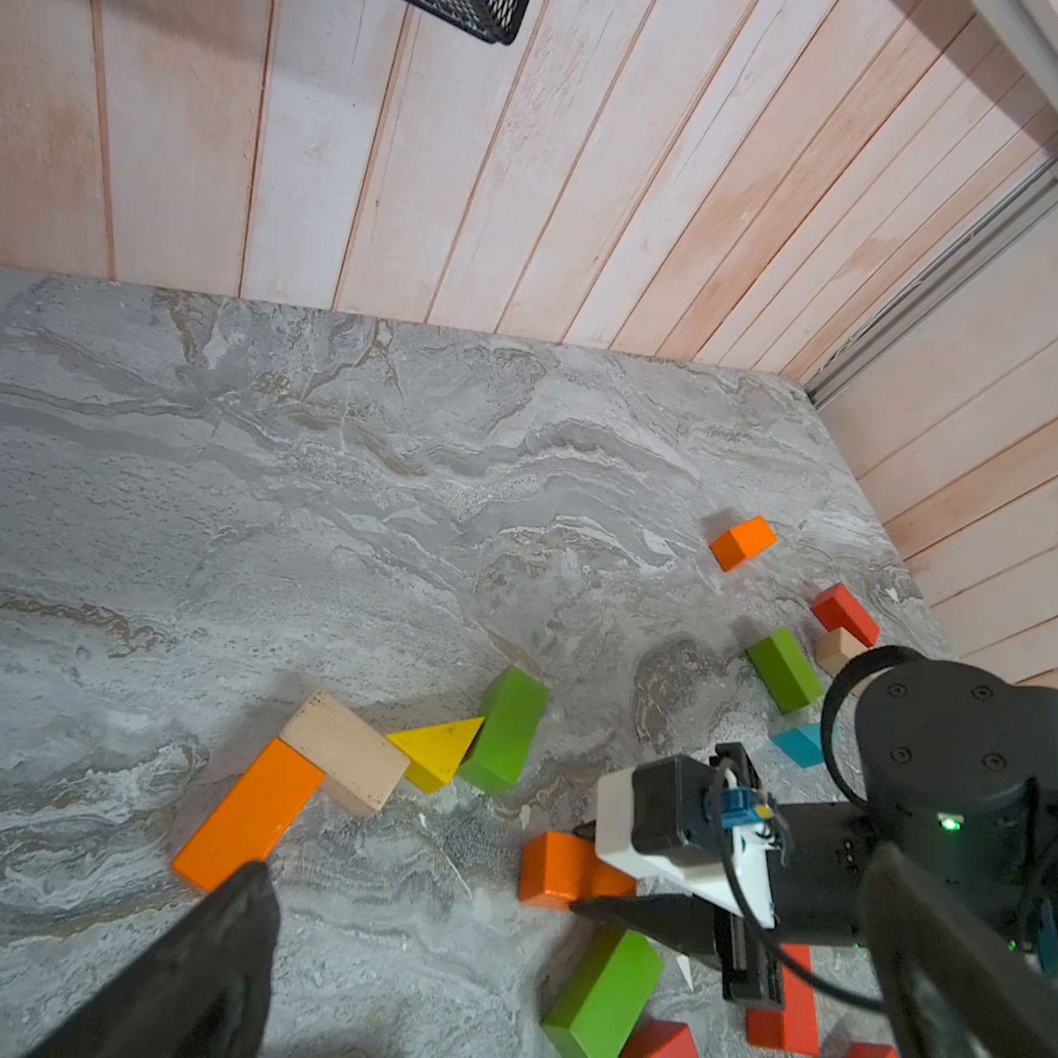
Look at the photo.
- Find the distance between the orange brick at pixel x=258, y=809 and the camera.
Options: 25.9 centimetres | 14.4 centimetres
- 25.9 centimetres
- How wide is the orange brick at pixel x=258, y=809 where the fingers would close on it?
Options: 2.8 centimetres | 1.3 centimetres
- 2.8 centimetres
